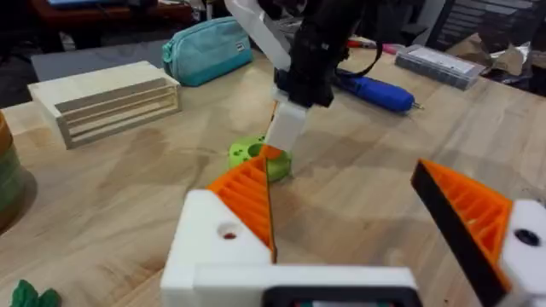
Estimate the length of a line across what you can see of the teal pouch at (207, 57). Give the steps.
Real span ≈ 10.3 cm
Edge pixels: (194, 26), (216, 76)
Apparent span = sqrt((216 - 194)^2 + (76 - 26)^2) = 55 px
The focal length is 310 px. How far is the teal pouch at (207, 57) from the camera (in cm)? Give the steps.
Distance = focal length * real span / apparent span = 310 * 10.3 / 55 = 58.1 cm
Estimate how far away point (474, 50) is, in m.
1.369
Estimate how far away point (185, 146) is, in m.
0.461
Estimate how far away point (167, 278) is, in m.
0.127
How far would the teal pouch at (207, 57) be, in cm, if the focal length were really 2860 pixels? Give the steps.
Distance = focal length * real span / apparent span = 2860 * 10.3 / 55 = 535.6 cm
